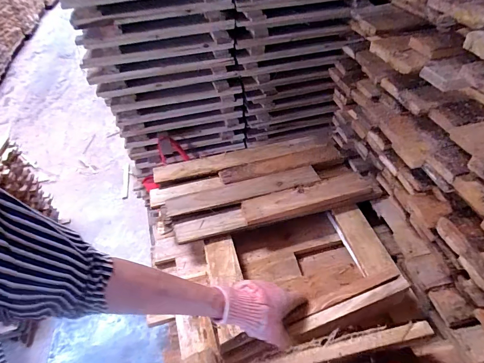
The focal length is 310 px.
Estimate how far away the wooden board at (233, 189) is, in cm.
74.6
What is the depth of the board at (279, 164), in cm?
80.5
